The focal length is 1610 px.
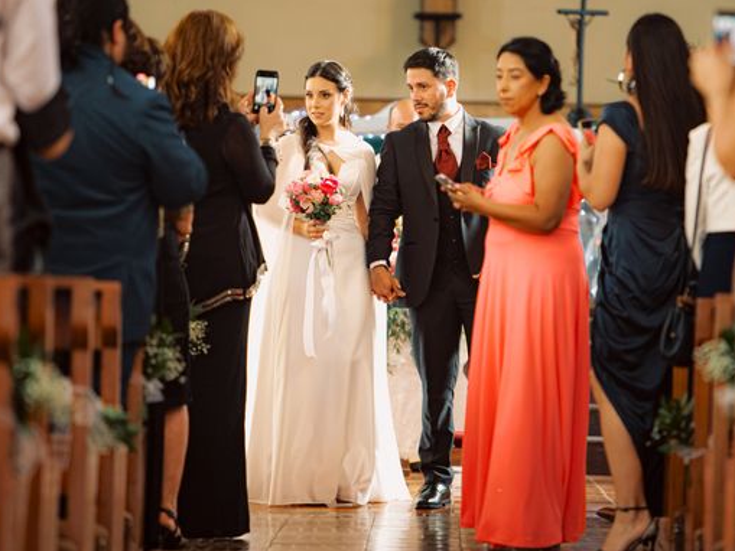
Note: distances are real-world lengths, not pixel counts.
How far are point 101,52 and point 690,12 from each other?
9497 mm

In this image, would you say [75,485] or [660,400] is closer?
[75,485]

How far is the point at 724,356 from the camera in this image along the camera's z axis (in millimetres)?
4069

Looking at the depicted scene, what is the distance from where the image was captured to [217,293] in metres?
5.60

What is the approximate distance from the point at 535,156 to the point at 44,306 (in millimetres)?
2339

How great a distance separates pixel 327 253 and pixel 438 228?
0.55m

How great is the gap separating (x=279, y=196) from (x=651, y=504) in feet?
7.60

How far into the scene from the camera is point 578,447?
5.42 meters

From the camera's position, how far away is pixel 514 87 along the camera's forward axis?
549cm

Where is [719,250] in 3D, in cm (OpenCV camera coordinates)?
(108, -8, 491)

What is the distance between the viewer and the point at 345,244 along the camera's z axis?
6724 mm

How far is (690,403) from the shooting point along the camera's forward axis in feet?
15.9

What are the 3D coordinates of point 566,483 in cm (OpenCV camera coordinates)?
(67, 70, 542)

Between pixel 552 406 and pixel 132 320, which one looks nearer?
pixel 132 320

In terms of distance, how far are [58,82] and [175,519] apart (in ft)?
6.94

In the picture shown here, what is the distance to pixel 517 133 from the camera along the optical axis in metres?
5.53

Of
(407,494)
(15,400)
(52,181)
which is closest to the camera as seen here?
(15,400)

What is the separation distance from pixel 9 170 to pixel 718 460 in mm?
2013

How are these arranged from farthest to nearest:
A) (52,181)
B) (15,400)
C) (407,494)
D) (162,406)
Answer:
(407,494) → (162,406) → (52,181) → (15,400)

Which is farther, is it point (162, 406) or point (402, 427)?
point (402, 427)

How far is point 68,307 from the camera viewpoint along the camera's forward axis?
12.9 ft

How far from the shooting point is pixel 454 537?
5.72 meters

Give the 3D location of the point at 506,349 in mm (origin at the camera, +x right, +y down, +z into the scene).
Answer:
(468, 251, 5410)
